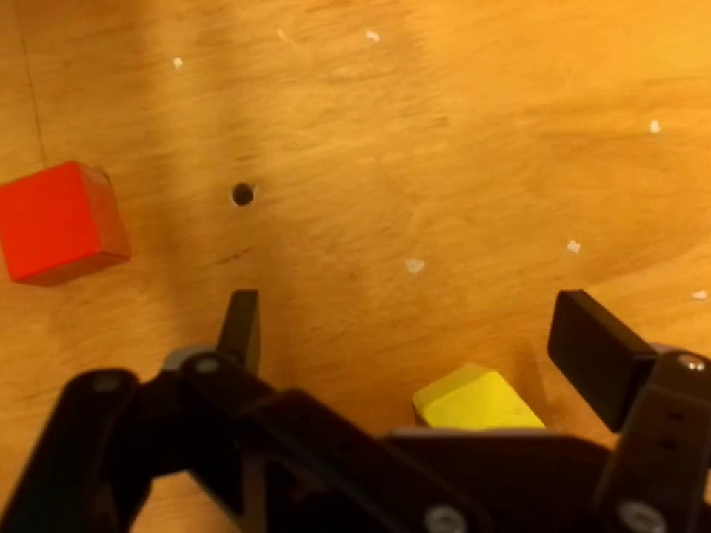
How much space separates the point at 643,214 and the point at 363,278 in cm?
11.4

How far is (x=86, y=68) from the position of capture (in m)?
0.23

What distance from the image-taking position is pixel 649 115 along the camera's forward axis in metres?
0.23

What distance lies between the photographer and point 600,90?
0.766ft

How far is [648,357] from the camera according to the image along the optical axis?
12.8 cm

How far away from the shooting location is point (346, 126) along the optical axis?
0.23 metres

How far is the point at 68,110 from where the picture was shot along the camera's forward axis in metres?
0.23

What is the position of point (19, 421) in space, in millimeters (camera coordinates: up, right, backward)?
(-64, -138, -213)

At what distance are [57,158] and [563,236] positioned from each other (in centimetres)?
21.5

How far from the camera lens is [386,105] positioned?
232 millimetres

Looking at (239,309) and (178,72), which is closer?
(239,309)

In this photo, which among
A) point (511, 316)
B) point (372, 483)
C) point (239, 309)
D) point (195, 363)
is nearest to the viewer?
point (372, 483)

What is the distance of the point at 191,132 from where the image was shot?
229mm

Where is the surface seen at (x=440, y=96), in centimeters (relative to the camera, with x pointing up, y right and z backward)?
(7.2, 3.5, -23.3)

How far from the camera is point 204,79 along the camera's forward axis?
0.23 metres

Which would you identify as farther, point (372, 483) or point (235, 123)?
point (235, 123)

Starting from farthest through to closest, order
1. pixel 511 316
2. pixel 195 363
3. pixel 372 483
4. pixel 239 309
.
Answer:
pixel 511 316 → pixel 239 309 → pixel 195 363 → pixel 372 483

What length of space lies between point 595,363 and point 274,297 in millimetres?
122

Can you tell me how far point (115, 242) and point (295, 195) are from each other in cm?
7.5

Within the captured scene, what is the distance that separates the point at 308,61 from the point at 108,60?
88 millimetres

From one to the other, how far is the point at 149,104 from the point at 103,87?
23 mm

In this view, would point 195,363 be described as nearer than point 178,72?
Yes

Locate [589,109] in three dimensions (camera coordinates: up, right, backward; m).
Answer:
(0.064, 0.095, -0.232)
